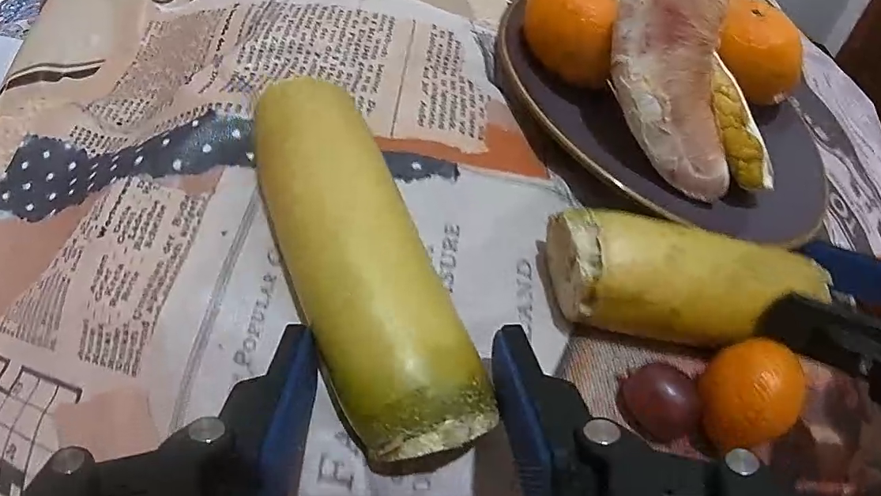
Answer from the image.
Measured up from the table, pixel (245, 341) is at 0.0 inches.
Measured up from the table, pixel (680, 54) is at 1.9 inches.
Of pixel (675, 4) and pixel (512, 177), pixel (512, 177) is lower.
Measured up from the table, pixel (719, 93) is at 1.5 inches.
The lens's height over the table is 4.9 inches.
